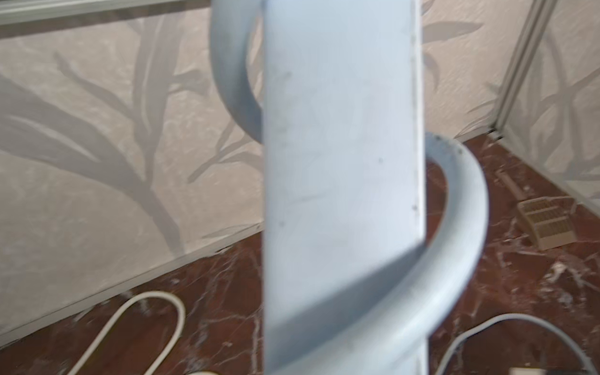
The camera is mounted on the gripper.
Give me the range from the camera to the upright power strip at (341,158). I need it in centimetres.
I'd estimate 6.0 centimetres.
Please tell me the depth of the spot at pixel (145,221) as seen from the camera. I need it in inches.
I'd say 21.2 inches.
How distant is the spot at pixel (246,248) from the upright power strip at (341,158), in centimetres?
roughly 54.7 centimetres
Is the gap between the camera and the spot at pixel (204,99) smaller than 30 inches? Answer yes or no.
yes
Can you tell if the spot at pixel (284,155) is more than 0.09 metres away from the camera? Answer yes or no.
no
